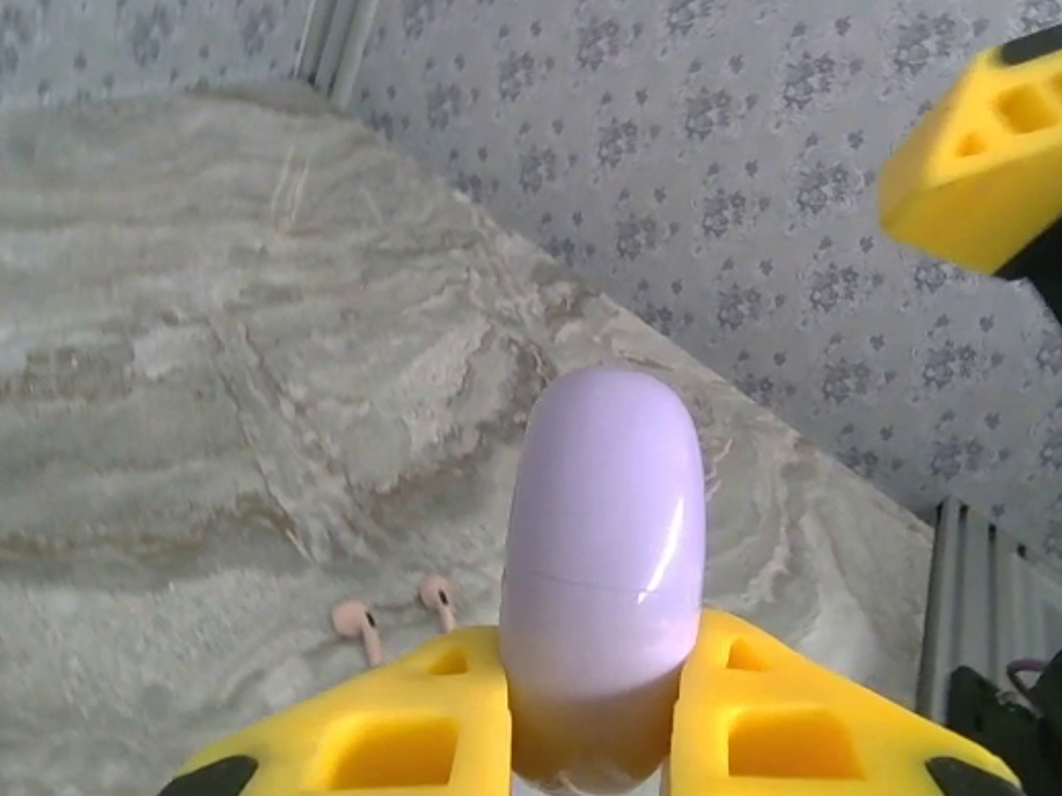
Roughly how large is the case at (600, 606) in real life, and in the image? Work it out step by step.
True size ≈ 4.4 cm
Edge pixels: (585, 795), (620, 367)
Size in pixels = √((620 - 585)² + (795 - 367)²) = 429 px
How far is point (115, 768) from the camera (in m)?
0.286
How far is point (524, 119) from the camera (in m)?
0.759
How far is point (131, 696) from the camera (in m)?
0.306
